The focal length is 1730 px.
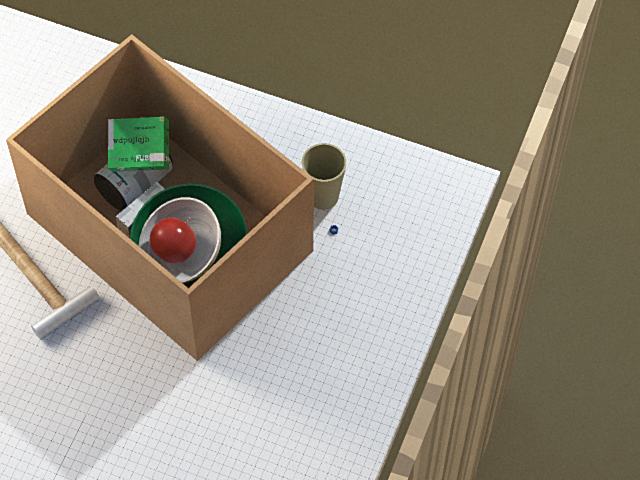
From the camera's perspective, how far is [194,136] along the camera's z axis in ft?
8.95

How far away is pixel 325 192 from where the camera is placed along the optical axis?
2692 millimetres

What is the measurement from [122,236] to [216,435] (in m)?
0.33

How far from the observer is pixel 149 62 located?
2.65m

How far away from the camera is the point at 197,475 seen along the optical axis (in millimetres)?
2531

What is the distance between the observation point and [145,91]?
2747mm

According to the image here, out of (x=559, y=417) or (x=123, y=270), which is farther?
(x=559, y=417)

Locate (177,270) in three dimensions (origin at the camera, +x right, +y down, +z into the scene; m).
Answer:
(-0.219, 0.047, 2.650)

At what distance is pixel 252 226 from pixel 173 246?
181 mm

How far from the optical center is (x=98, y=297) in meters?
2.65

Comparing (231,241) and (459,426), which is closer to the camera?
(459,426)

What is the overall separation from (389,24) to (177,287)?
161.2 centimetres

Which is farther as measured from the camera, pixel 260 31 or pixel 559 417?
pixel 260 31

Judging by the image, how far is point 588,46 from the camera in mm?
2384

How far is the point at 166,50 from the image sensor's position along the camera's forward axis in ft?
12.71

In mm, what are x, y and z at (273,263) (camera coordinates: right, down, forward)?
(-70, 36, 2612)

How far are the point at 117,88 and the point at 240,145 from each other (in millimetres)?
234
